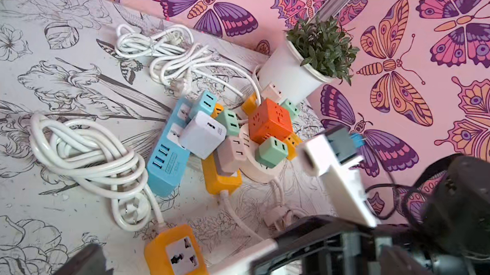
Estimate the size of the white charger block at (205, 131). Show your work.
True size ≈ 5.8 cm
Endpoints: (190, 151), (215, 119)
Size in the image = √((215 − 190)² + (151 − 119)²) = 41 px
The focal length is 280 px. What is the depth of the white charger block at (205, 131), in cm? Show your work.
Depth = focal length × true size / size in the image = 280 × 5.8 / 41 = 39.6 cm
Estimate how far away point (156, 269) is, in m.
0.304
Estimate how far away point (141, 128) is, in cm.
42.1
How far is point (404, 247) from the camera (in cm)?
23.0
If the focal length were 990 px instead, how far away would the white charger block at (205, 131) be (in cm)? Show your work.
Depth = focal length × true size / size in the image = 990 × 5.8 / 41 = 140.0 cm
